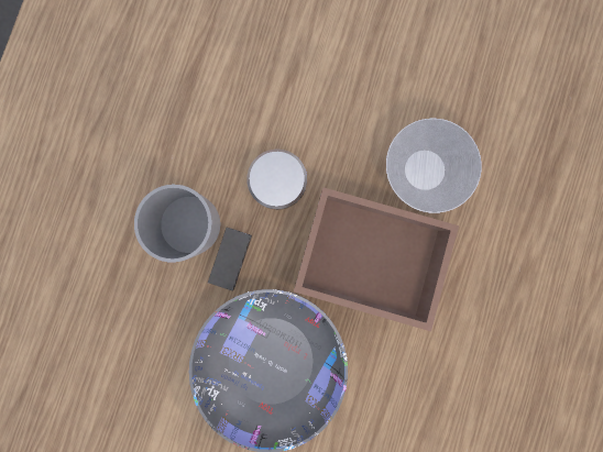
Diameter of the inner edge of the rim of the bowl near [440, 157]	126 mm
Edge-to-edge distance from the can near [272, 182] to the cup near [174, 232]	54 mm
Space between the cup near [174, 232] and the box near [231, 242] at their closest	8 mm
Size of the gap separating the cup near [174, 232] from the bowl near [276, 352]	73 mm
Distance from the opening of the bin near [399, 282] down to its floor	76 mm
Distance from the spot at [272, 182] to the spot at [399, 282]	231 mm
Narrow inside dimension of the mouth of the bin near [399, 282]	124 mm
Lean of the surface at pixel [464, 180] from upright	30 deg
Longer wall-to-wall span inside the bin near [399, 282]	167 mm
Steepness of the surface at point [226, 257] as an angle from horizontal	0 deg
